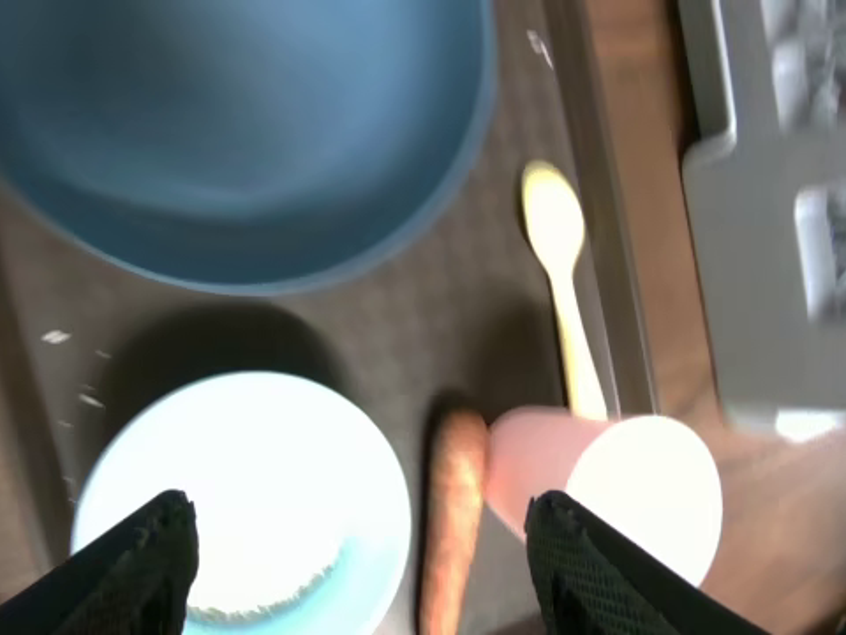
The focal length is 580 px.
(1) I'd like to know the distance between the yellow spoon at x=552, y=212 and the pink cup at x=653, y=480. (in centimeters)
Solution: Approx. 13.6 centimeters
